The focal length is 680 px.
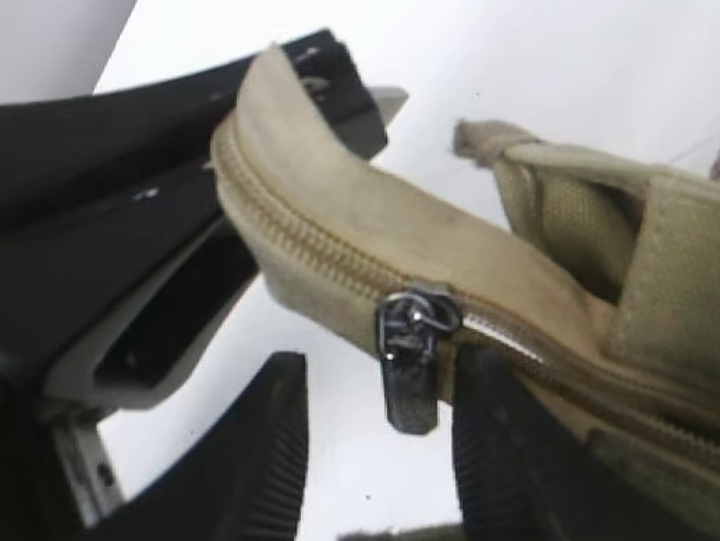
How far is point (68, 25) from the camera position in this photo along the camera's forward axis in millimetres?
566

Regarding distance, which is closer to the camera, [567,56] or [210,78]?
[210,78]

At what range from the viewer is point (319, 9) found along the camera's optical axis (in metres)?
0.424

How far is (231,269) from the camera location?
0.456 feet

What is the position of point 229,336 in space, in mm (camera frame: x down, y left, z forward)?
(40, 80, 422)

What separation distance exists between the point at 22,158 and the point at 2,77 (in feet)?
1.729

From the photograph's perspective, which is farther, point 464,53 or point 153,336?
point 464,53

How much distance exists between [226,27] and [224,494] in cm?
44.2

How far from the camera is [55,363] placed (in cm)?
10.8

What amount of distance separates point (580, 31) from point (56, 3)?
16.84 inches

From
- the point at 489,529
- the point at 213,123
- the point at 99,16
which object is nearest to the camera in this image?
the point at 489,529

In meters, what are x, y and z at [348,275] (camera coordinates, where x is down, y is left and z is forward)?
(0.001, 0.002, 0.110)

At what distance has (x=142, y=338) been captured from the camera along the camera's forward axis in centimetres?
13.1

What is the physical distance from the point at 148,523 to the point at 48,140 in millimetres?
68

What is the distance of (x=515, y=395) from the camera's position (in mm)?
97

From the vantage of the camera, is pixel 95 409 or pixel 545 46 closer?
pixel 95 409

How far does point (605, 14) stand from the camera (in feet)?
1.056

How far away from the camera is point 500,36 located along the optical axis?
0.352 m

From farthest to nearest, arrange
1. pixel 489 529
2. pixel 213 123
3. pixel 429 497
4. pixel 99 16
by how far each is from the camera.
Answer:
pixel 99 16, pixel 429 497, pixel 213 123, pixel 489 529

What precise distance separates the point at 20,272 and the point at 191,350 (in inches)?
1.52

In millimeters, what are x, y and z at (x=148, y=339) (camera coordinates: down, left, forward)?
(13, 40, 132)

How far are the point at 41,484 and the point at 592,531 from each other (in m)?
0.090

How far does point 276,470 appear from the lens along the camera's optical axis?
0.094 meters
